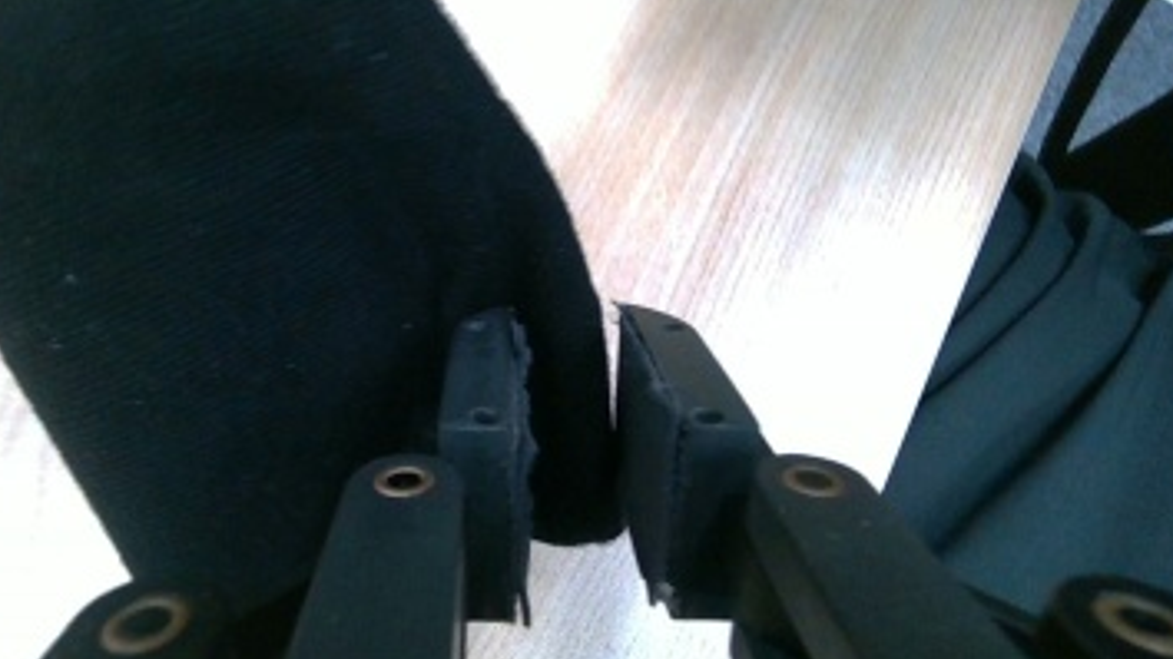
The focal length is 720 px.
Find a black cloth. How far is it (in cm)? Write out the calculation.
Pixel: (213, 157)
Edges: (28, 394), (501, 107)
Size in pixels = sqrt((501 - 28)^2 + (394 - 107)^2) = 553 px
Actual size ≈ 7.2 cm
Distance from the camera = focal length * actual size / size in pixels = 720 * 7.2 / 553 = 9.4 cm
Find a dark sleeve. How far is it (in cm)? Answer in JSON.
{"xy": [1042, 485], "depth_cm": 19.9}
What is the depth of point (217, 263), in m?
0.090
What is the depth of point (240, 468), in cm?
9.3
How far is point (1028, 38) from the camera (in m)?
0.159
